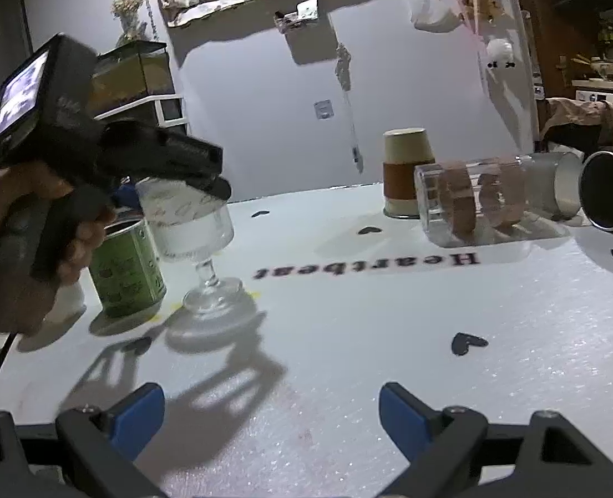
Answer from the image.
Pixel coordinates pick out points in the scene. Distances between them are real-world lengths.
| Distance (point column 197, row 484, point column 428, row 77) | 1235 mm |
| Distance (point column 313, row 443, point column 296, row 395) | 42 mm |
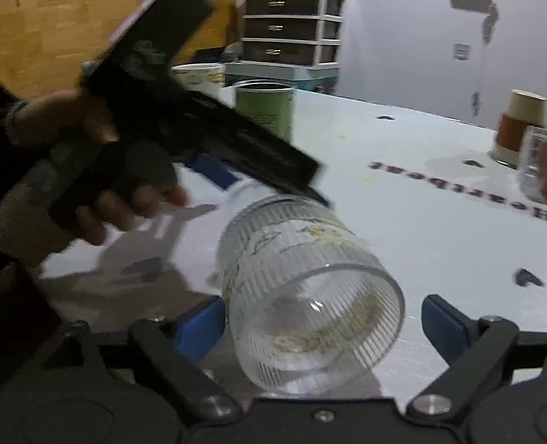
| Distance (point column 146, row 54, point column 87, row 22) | 1162 mm |
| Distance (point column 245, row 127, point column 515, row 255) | 229 mm |
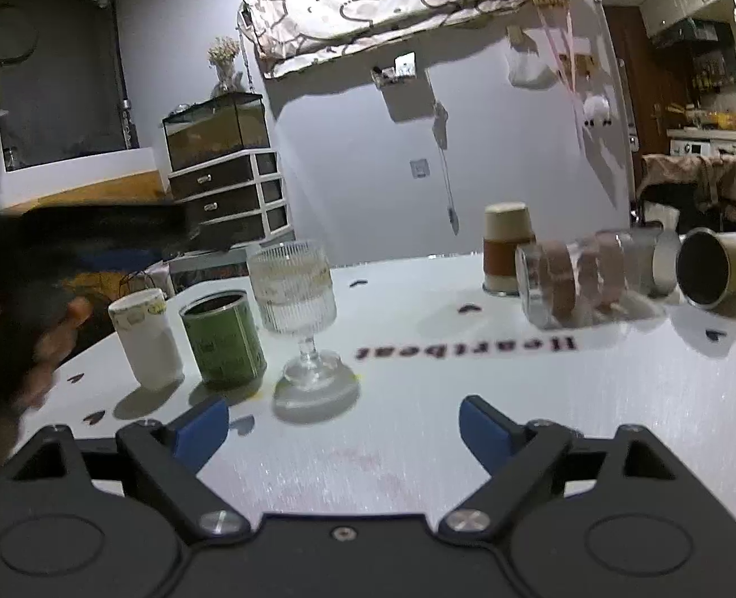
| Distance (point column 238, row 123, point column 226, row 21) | 480 mm |
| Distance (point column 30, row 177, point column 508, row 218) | 1323 mm |
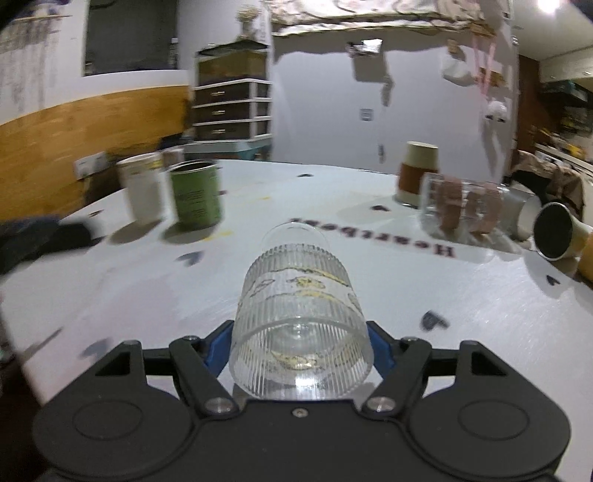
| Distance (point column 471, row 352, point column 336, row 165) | 1271 mm |
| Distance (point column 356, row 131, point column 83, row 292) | 1191 mm |
